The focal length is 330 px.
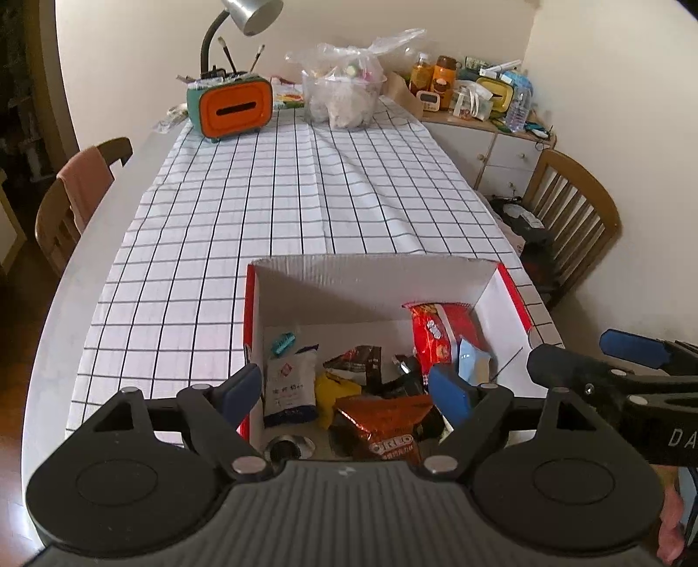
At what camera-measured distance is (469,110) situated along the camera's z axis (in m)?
0.889

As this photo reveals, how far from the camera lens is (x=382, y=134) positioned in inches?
31.21

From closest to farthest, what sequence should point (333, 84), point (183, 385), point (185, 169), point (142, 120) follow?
point (183, 385) → point (185, 169) → point (333, 84) → point (142, 120)

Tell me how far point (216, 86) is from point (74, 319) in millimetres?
567

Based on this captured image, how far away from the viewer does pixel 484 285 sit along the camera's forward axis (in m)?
0.379

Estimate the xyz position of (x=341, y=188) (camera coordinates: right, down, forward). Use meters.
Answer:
(-0.007, -0.194, 0.594)

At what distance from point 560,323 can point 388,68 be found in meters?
1.150

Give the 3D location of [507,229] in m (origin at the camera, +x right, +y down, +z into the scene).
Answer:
(0.538, -0.205, 0.975)

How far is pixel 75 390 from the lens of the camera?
0.941ft

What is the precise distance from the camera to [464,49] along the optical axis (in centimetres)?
93.5

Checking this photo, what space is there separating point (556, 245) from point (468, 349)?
38.56 inches

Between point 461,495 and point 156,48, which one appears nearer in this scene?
point 461,495

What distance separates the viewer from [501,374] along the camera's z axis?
1.120ft

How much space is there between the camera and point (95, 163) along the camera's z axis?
624 mm

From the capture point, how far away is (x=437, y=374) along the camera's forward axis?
0.127m

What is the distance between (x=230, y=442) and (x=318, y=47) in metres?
0.908

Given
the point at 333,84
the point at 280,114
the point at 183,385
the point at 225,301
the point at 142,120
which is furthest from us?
the point at 142,120

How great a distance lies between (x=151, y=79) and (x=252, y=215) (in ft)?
2.879

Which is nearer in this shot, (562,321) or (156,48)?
(156,48)

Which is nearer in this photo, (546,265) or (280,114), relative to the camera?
(280,114)

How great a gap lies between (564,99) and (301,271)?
1.218 metres

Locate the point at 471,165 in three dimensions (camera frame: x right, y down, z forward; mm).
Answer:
(437, -437, 1012)

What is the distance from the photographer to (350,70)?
685 millimetres
